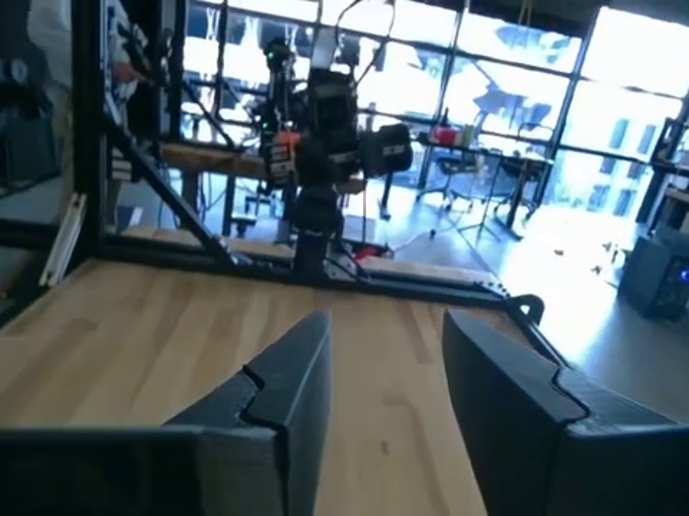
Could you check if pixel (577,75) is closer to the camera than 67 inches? Nope.
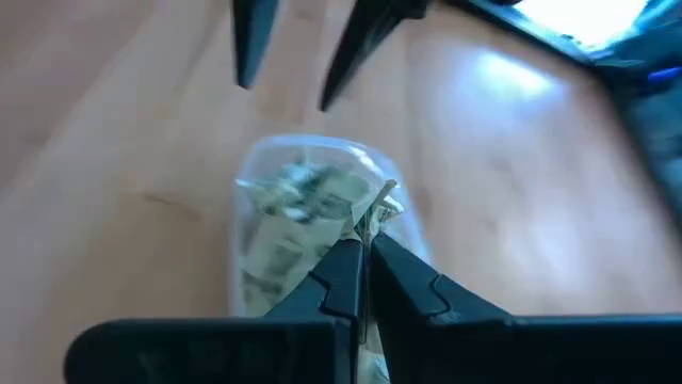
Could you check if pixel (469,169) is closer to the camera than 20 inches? Yep.
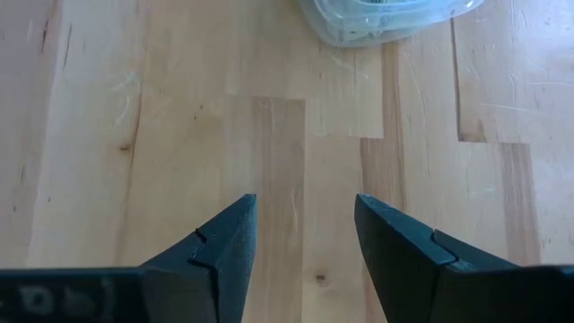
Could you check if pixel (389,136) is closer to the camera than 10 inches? Yep.
